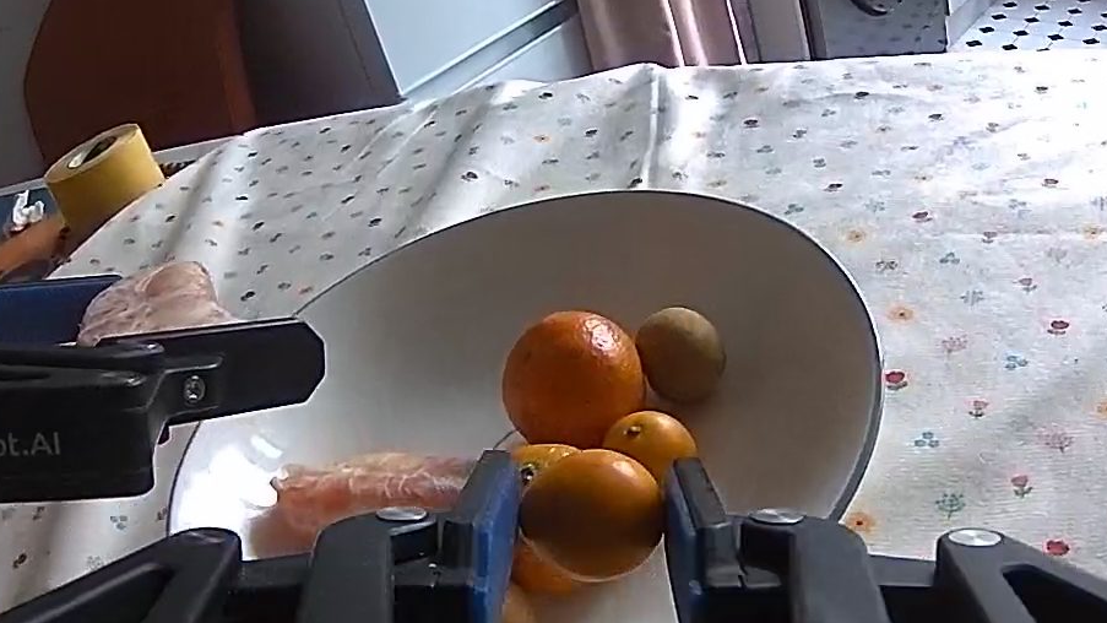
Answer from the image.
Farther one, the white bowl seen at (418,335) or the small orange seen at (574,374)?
white bowl

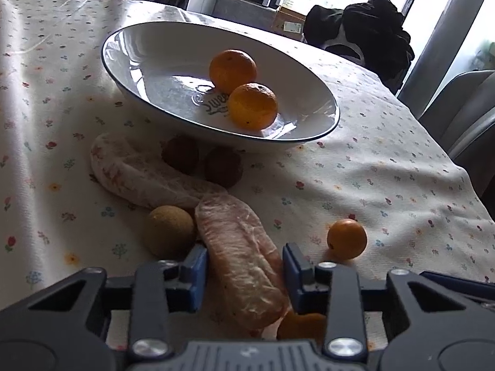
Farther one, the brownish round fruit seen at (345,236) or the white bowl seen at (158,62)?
white bowl

